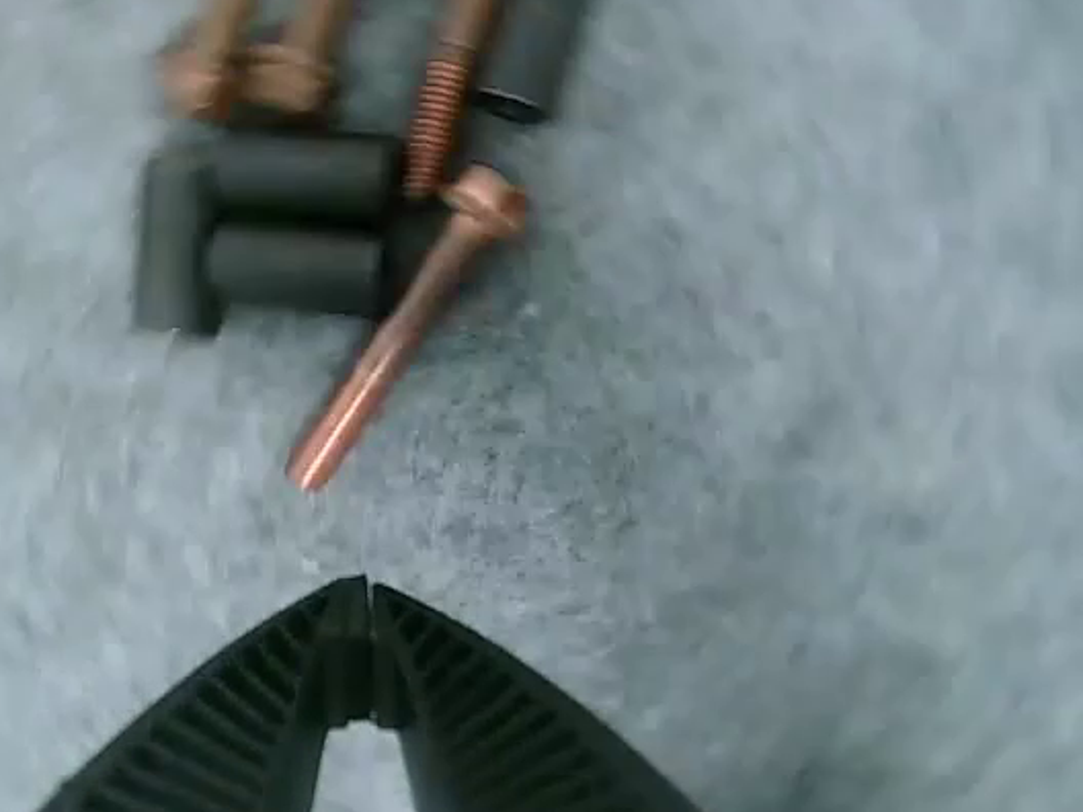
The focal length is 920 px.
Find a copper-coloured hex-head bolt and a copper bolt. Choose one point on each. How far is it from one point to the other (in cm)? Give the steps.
Copper-coloured hex-head bolt: pixel (292, 76), depth ≈ 17.7 cm
Copper bolt: pixel (489, 206), depth ≈ 17.2 cm
Offset in the image plane ≈ 4.5 cm
Depth offset = 17.7 - 17.2 = 0.5 cm
Total distance = √(offset in the image plane² + depth offset²) = √(4.5² + 0.5²) = 4.5 cm
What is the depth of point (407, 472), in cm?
19.8
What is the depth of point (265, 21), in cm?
19.1
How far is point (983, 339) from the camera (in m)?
0.18
